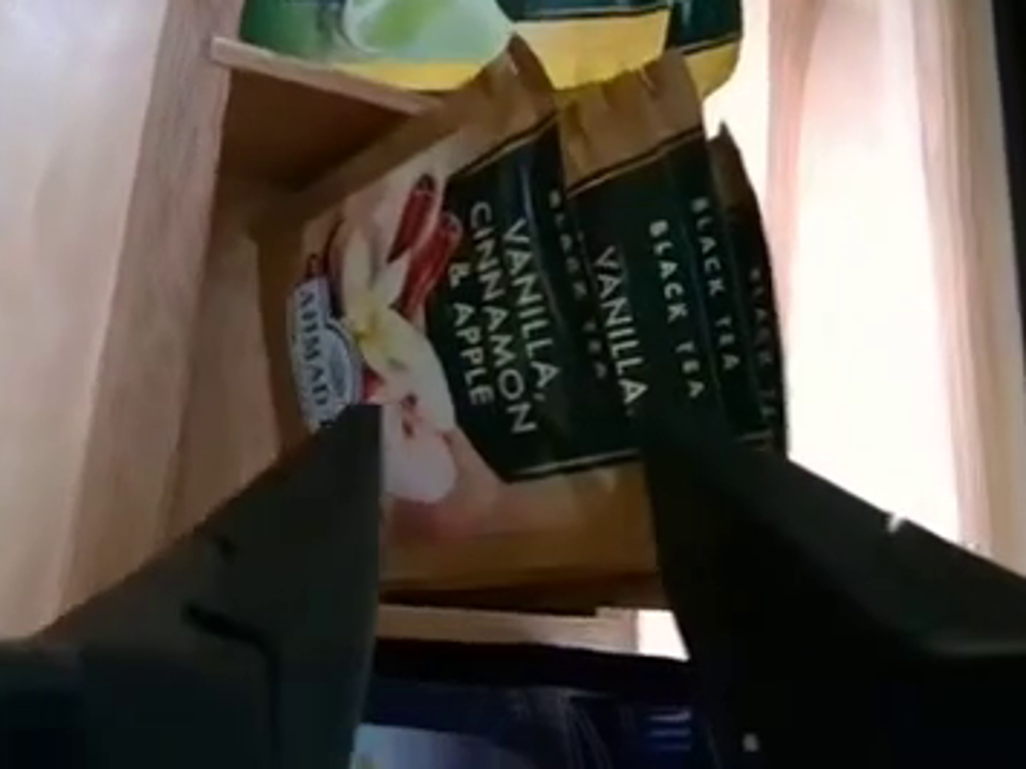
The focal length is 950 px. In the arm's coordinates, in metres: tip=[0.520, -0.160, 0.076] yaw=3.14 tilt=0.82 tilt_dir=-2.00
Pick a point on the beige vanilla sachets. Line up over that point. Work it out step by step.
Beige vanilla sachets: pixel (510, 322)
Where the gripper would land: (467, 461)
Gap right in the picture ≈ 0.004 m
Gap up in the picture ≈ 0.018 m
Picture right, in the arm's axes = (cos(yaw), sin(yaw)) = (cos(3.14), sin(3.14)) = (-1.000, 0.002)
Picture up, in the arm's axes = (-sin(yaw), cos(yaw)) = (-0.002, -1.000)
Move = gap right * picture right + gap up * picture up = 0.004 * (-1.000, 0.002) + 0.018 * (-0.002, -1.000) = (-0.004, -0.018) m
Target = tip + move = (0.520, -0.160) + (-0.004, -0.018) = (0.516, -0.178) m
Distance to move = sqrt((-0.004)^2 + (-0.018)^2) = 0.018 m
Lined up before moving (within 0.02 m)? 0.018 < 0.02, so yes
